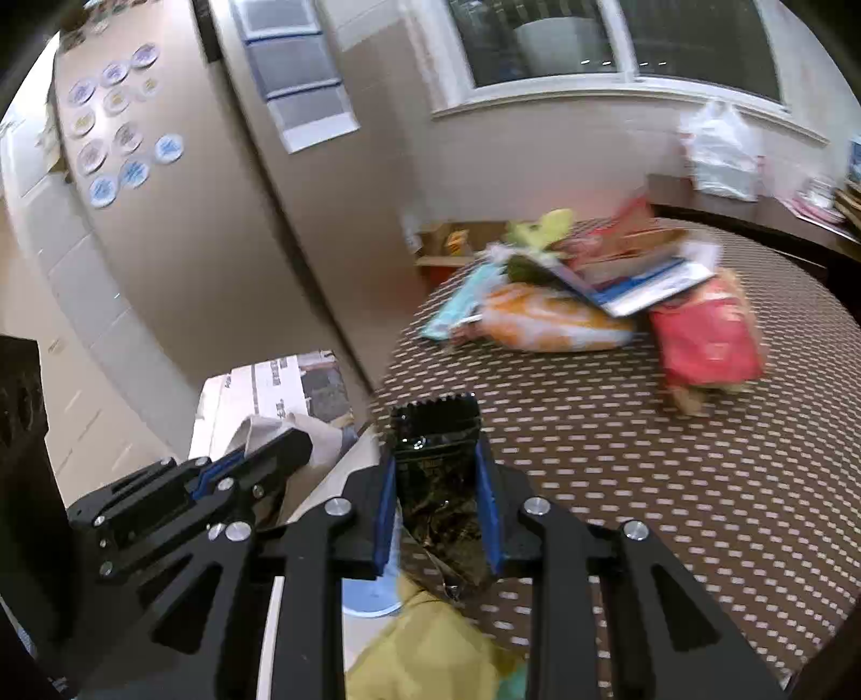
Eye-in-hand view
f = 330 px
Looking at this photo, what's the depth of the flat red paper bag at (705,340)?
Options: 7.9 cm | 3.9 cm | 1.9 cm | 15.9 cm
15.9 cm
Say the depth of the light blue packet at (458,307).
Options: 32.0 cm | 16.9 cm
32.0 cm
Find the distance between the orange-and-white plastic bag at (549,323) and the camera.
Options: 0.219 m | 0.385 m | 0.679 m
0.219 m
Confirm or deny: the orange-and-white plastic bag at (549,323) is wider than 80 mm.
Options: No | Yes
No
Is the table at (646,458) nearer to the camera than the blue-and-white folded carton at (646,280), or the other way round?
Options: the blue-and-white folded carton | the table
the table
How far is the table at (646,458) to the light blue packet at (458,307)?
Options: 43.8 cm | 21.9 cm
21.9 cm
